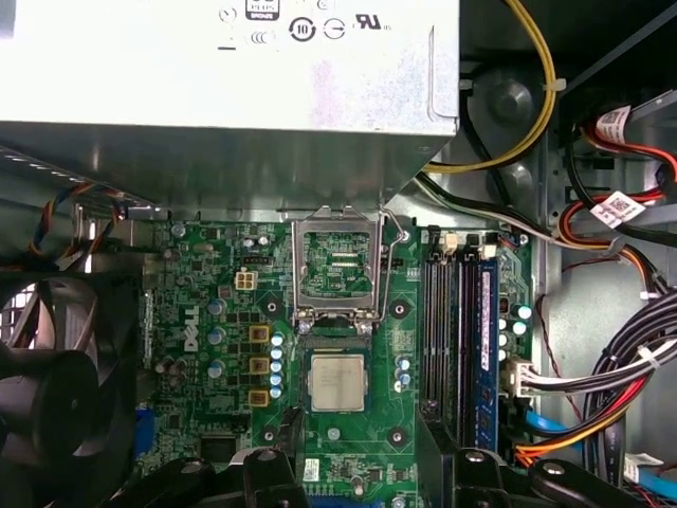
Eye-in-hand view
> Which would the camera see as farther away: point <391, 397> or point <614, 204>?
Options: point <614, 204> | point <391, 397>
point <391, 397>
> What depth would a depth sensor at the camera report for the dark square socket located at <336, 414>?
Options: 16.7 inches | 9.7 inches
9.7 inches
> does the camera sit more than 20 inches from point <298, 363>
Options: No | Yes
No
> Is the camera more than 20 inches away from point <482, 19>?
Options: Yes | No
No
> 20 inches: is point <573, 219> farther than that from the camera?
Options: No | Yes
No
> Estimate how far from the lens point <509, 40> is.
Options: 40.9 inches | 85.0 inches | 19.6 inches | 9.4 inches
9.4 inches
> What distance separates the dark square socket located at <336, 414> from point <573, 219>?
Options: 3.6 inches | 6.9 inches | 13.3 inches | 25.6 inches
6.9 inches
